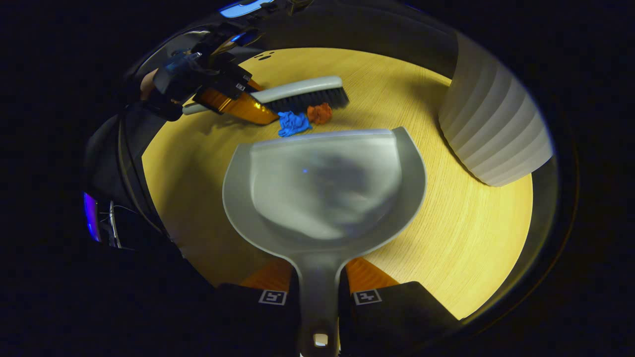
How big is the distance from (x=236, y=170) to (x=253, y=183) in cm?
2.7

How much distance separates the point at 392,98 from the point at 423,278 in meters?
0.292

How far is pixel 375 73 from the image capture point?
24.3 centimetres

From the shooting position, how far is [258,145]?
0.184 meters

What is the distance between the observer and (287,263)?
0.362 ft

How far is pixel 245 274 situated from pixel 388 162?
223mm

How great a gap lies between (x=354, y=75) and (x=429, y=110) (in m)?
0.167

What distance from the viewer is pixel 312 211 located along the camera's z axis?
0.514 feet

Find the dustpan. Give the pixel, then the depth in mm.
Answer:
(322,191), 161 mm

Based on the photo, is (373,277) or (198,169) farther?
(198,169)

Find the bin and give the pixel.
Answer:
[496,128]

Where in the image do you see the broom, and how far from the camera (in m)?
(303, 94), 0.176 m

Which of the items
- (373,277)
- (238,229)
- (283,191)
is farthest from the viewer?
(283,191)

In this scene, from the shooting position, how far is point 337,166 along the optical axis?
6.54 inches

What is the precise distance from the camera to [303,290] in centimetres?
7.9

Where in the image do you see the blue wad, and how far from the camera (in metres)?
(292, 123), 0.196 metres

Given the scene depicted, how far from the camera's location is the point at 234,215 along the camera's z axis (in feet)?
0.435

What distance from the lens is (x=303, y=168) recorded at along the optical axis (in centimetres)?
17.2

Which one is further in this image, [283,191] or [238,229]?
[283,191]

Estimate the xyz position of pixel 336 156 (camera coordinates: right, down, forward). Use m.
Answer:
(0.020, -0.031, 0.169)

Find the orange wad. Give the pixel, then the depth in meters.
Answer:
(320, 113), 0.189 meters

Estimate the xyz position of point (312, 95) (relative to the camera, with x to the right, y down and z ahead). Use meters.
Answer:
(-0.007, -0.128, 0.178)
